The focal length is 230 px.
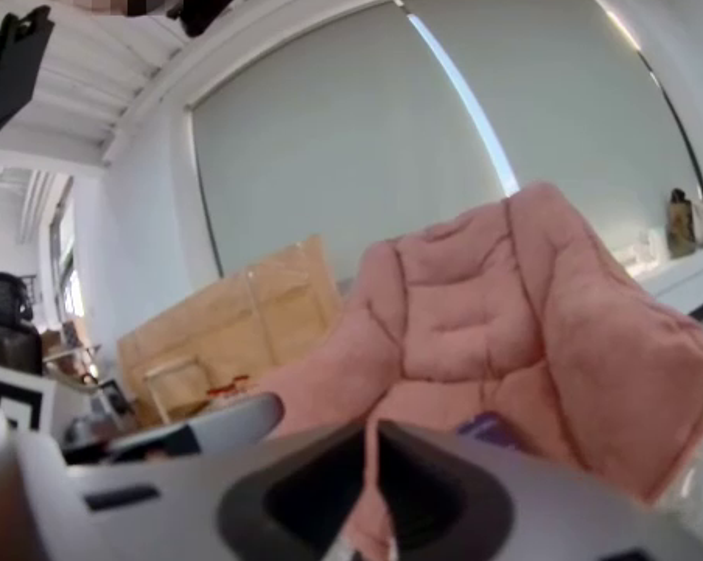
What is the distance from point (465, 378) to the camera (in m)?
0.488

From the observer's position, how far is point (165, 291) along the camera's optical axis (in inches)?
54.31

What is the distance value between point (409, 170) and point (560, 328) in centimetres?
105.3

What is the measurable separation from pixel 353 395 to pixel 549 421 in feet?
1.113

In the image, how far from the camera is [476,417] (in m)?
0.355

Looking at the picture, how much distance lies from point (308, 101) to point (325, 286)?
3.781ft

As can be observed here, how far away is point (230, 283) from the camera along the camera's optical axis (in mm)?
1096

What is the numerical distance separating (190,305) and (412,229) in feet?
4.143

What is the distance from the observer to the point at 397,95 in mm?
1107

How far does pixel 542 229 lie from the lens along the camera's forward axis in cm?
43.9

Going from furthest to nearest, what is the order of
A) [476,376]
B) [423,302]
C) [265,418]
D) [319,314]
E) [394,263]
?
[319,314]
[394,263]
[423,302]
[476,376]
[265,418]

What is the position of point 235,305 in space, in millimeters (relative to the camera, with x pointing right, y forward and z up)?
(-571, 1088, -113)

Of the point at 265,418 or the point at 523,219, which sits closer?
the point at 265,418

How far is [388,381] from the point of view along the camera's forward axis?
0.525 metres

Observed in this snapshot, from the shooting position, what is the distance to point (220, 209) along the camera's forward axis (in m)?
1.453

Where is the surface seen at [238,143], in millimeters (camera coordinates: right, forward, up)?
(-748, 1399, 921)

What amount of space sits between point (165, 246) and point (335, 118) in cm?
133.4

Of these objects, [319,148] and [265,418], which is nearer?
[265,418]

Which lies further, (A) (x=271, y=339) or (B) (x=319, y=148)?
(B) (x=319, y=148)

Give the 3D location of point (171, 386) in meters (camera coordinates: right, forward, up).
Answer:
(-1.170, 1.213, -0.645)

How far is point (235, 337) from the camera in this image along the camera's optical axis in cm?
109.2

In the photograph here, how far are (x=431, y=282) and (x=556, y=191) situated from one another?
42.0cm

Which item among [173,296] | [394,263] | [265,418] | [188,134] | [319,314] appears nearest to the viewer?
[265,418]
